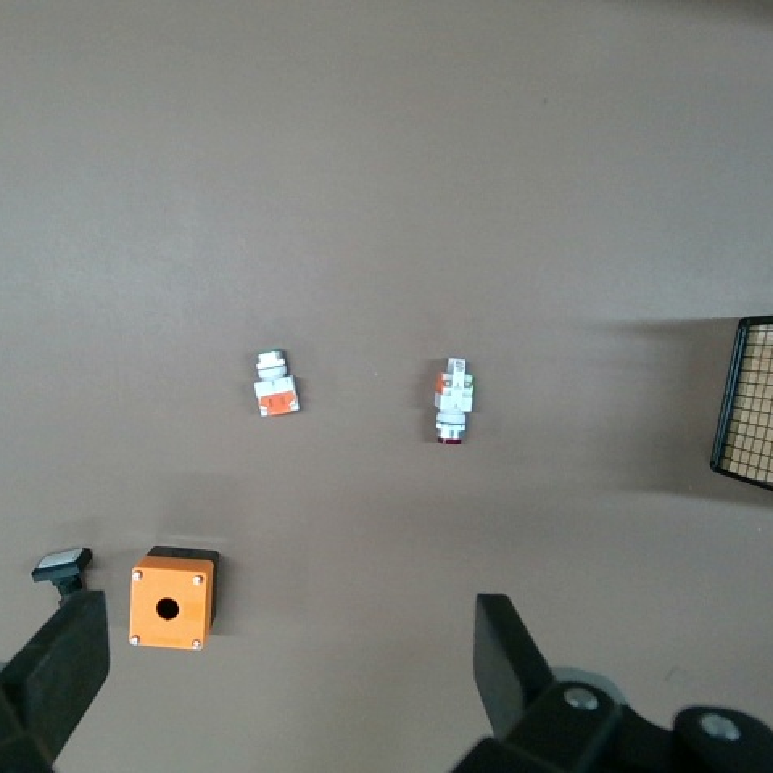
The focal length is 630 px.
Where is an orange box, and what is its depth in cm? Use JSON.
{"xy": [173, 578], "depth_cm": 59.1}
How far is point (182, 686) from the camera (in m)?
0.663
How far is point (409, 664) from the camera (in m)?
0.658
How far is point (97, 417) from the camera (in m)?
0.638
